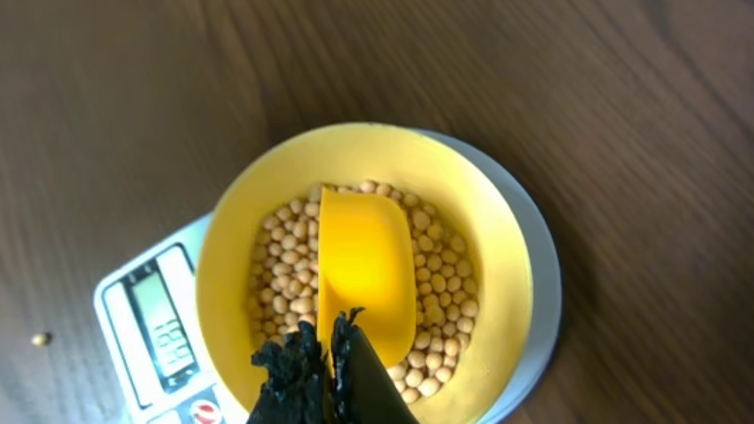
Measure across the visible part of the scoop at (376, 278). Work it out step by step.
Actual size ≈ 3.0 cm
Edge pixels: (319, 277), (414, 279)
Size in pixels = √((414 - 319)² + (279 - 277)²) = 95 px
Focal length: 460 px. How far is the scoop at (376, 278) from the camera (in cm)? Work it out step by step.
Depth = focal length × actual size / size in pixels = 460 × 3.0 / 95 = 14.5 cm
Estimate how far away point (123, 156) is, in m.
0.293
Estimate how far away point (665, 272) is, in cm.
22.0
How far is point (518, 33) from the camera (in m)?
0.273
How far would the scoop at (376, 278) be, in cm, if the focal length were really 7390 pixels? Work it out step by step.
Depth = focal length × actual size / size in pixels = 7390 × 3.0 / 95 = 233.4 cm
